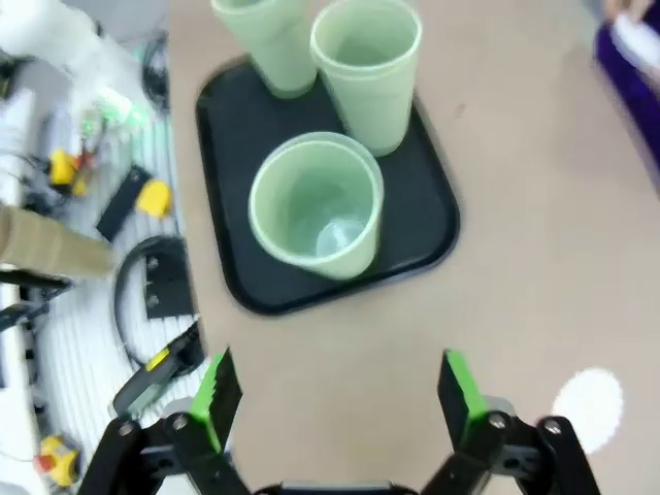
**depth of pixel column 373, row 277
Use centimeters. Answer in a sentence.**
It's 38.0 centimetres away.

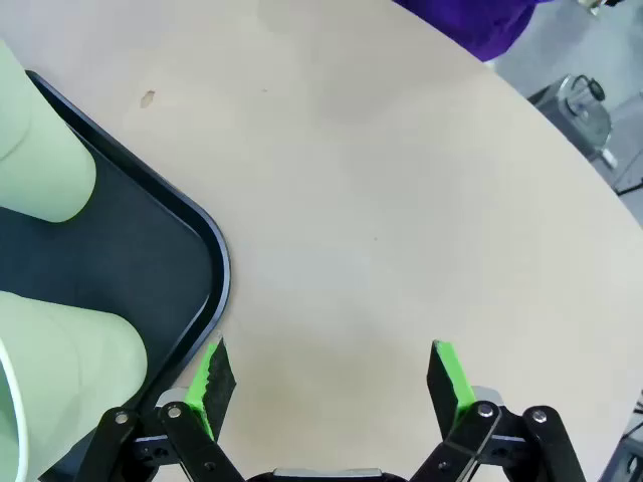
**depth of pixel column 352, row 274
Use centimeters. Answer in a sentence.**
It's 25.8 centimetres away.

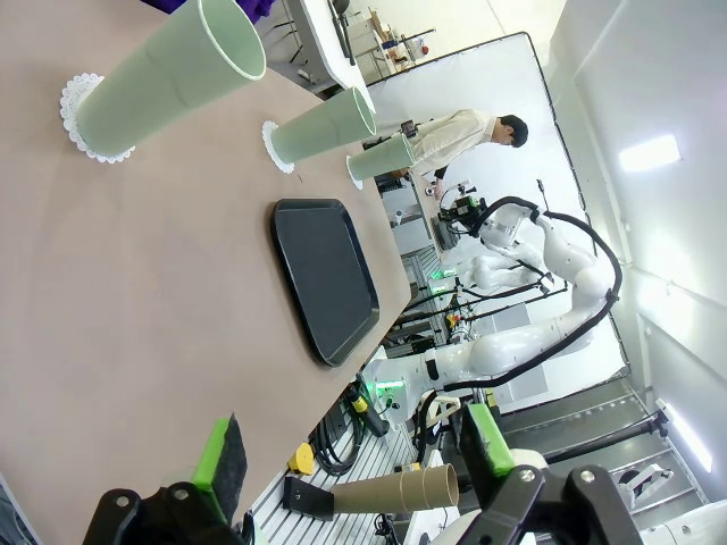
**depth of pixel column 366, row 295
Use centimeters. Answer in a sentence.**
It's 90.9 centimetres away.

